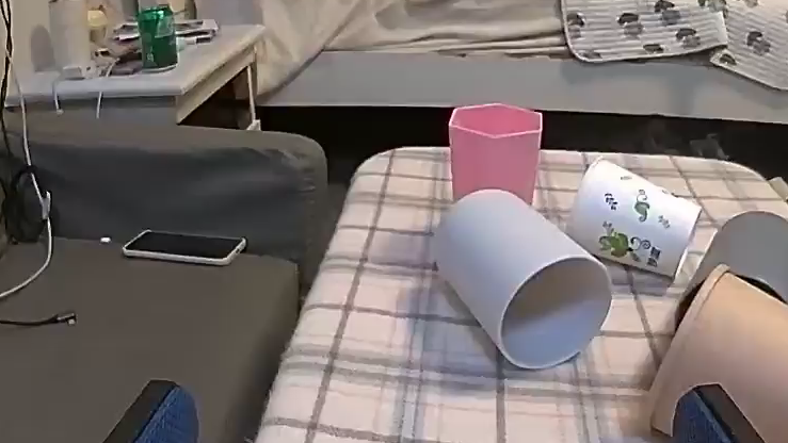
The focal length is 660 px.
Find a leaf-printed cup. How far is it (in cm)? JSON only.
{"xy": [634, 218], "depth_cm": 41.5}
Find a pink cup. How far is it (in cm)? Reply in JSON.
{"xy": [496, 151], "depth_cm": 42.1}
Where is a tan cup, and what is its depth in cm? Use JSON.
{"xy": [762, 367], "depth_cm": 24.8}
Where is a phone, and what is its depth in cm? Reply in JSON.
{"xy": [183, 247], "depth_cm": 83.2}
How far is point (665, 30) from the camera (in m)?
1.43
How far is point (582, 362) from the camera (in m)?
0.36
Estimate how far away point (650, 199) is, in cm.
41.8
